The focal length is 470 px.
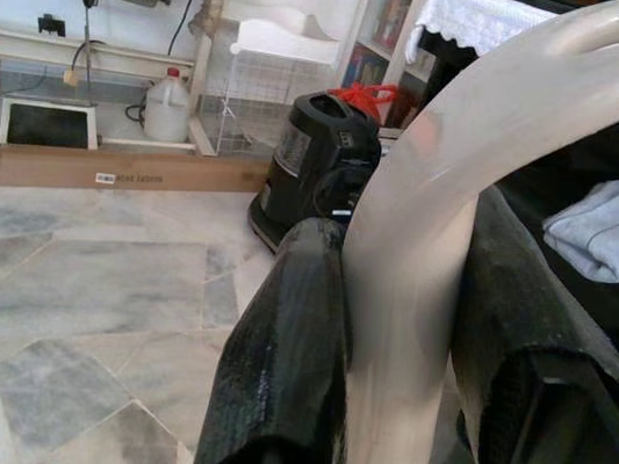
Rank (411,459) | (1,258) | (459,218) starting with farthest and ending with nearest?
(1,258) > (411,459) > (459,218)

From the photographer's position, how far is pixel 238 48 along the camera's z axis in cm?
134.3

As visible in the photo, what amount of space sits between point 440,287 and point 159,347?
94.7cm

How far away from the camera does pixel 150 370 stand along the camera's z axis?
893mm

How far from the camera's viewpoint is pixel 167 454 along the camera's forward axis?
0.782m

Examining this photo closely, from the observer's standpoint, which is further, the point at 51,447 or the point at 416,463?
the point at 51,447

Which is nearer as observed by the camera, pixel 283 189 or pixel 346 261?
pixel 346 261

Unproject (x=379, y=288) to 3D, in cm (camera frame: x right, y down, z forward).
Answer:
(1.1, 0.9, 7.4)

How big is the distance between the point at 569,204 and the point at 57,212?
117.4 centimetres

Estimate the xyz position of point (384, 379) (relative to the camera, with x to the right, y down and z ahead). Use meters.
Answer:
(0.014, 0.027, 0.084)

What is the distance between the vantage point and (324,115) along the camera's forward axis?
1144mm

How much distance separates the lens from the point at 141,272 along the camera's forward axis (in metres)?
1.091

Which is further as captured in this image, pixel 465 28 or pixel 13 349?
pixel 465 28

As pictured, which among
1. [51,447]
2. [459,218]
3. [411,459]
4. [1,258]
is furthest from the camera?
[1,258]

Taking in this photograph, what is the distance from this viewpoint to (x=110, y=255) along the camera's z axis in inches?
43.55

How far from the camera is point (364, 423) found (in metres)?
0.094

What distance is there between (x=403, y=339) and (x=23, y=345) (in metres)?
0.973

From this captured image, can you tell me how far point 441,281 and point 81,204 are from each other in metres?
1.316

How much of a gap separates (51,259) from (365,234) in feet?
3.720

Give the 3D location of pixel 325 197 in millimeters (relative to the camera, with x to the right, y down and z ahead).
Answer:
(42, -84, 1140)

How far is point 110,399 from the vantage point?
2.723 feet

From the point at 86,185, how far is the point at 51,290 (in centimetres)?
40.6

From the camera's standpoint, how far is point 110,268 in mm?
1072
